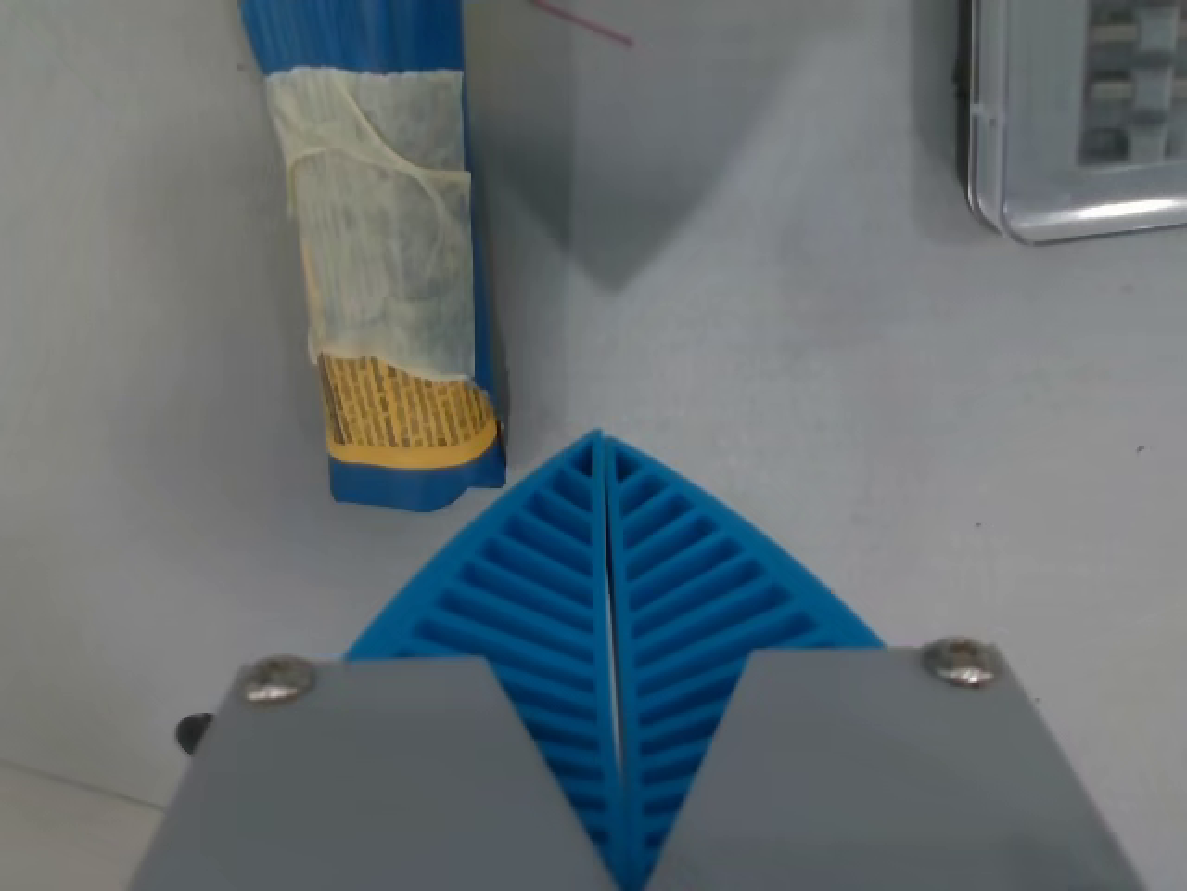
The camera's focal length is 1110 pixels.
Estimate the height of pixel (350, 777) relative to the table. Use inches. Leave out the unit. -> 6.1
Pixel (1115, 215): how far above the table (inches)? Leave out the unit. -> 0.8
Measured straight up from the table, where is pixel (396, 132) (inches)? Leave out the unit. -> 1.3
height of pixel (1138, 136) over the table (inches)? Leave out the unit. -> 0.7
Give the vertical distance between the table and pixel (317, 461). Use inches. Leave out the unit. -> 0.0
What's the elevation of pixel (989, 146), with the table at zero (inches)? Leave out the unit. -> 0.7
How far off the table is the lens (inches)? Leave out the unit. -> 8.6
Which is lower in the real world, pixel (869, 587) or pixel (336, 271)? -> pixel (869, 587)
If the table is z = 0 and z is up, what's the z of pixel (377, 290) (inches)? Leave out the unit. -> 1.2
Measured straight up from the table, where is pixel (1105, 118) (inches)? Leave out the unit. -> 0.7
